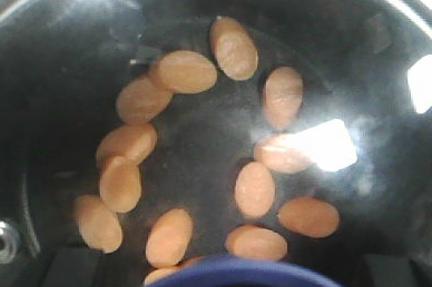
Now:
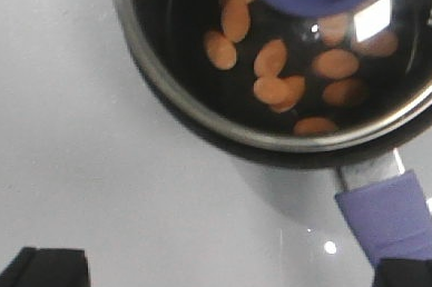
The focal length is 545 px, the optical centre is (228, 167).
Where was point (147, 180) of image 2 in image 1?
out of view
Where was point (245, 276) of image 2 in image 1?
out of view
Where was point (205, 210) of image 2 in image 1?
out of view
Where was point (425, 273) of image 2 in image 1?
on the gripper
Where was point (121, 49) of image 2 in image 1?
out of view
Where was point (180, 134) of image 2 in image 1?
out of view
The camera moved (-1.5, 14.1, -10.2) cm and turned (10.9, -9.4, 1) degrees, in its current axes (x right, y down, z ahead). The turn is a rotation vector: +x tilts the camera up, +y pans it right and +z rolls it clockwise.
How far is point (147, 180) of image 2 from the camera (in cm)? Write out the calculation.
Same point in image 1: out of view, so can't triangulate
Depth: about 33.9 cm
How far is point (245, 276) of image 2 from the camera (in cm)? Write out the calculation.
Same point in image 1: out of view, so can't triangulate
Depth: about 33.7 cm
